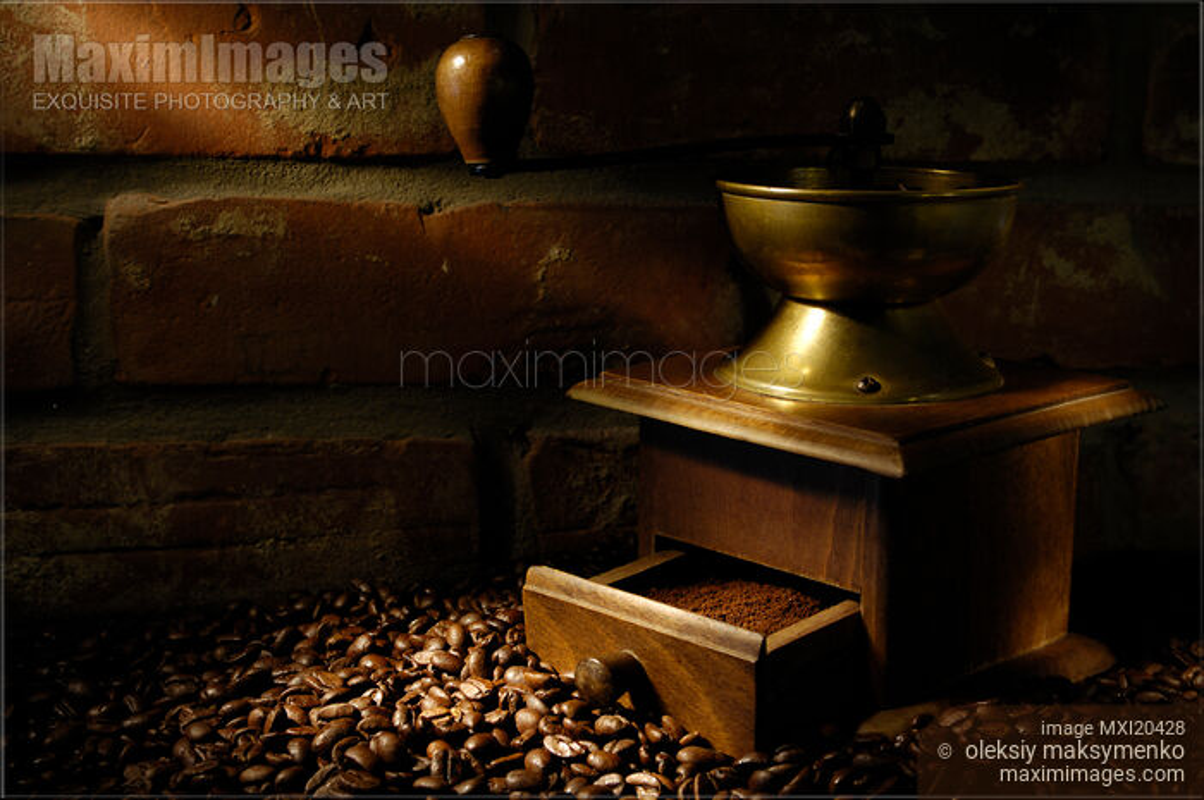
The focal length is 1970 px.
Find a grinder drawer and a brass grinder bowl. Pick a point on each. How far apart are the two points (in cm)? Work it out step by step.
Grinder drawer: pixel (706, 647), depth ≈ 63.5 cm
Brass grinder bowl: pixel (866, 281), depth ≈ 65.8 cm
Gap in the image plane ≈ 13.1 cm
Depth gap = 65.8 − 63.5 = 2.3 cm
Total distance = √(gap in the image plane² + depth gap²) = √(13.1² + 2.3²) = 13.3 cm
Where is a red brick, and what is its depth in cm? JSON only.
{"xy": [399, 284], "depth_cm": 75.9}
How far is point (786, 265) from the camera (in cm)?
66.8
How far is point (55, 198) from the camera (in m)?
0.734
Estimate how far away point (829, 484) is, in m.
0.657
